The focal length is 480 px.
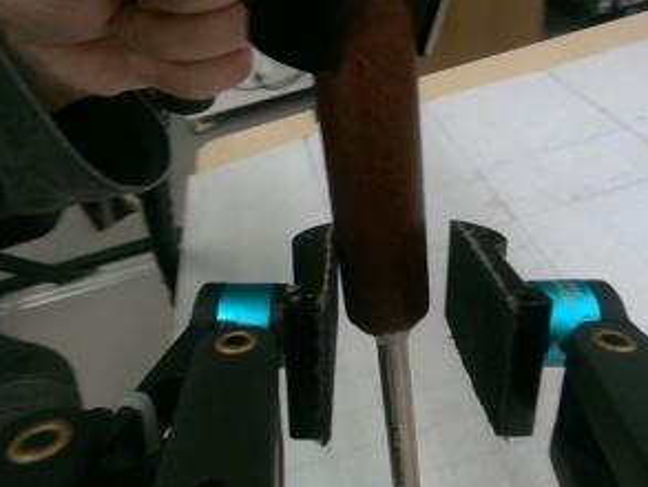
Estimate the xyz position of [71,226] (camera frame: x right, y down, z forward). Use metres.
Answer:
(-0.929, -0.061, 1.809)

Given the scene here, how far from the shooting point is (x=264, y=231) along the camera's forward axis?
0.393 meters

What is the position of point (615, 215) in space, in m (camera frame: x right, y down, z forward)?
(0.194, -0.018, 0.310)

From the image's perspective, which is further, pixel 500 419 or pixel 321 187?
pixel 321 187

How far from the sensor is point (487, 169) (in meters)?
0.382

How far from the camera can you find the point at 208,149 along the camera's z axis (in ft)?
1.806

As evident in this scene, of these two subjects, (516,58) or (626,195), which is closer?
(626,195)

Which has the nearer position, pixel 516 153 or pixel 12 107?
pixel 12 107

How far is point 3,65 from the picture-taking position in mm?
199

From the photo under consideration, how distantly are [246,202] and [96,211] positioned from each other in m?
1.633

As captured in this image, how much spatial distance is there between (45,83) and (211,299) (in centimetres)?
17.2

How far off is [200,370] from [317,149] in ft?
1.374

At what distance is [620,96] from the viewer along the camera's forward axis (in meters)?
0.414

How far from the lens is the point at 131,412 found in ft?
0.208

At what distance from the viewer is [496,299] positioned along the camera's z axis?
7.8cm

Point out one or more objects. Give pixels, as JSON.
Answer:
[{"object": "steel shaft", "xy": [396, 423]}]

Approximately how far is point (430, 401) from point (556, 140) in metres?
0.258

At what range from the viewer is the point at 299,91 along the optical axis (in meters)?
2.093
